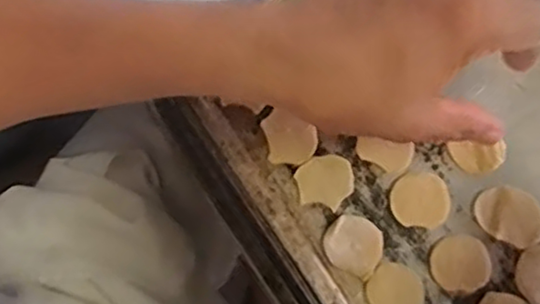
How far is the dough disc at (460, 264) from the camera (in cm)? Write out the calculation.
Edges: (429, 265), (492, 265)
True span ≈ 3.4 cm
Span in pixels = 492 − 429 = 63 px
Focal length ≈ 660 px
Distance from the camera = focal length × true span / span in pixels = 660 × 3.4 / 63 = 35.6 cm
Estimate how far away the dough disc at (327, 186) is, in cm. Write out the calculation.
Edges: (293, 177), (354, 177)
True span ≈ 3.4 cm
Span in pixels = 354 − 293 = 61 px
Distance from the camera = focal length × true span / span in pixels = 660 × 3.4 / 61 = 36.8 cm
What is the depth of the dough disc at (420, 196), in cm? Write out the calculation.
Edges: (388, 200), (450, 200)
True span ≈ 3.4 cm
Span in pixels = 450 − 388 = 62 px
Distance from the camera = focal length × true span / span in pixels = 660 × 3.4 / 62 = 36.2 cm
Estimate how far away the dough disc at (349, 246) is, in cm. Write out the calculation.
Edges: (327, 229), (380, 260)
True span ≈ 3.3 cm
Span in pixels = √((380 − 327)² + (260 − 229)²) = 61 px
Distance from the camera = focal length × true span / span in pixels = 660 × 3.3 / 61 = 35.7 cm
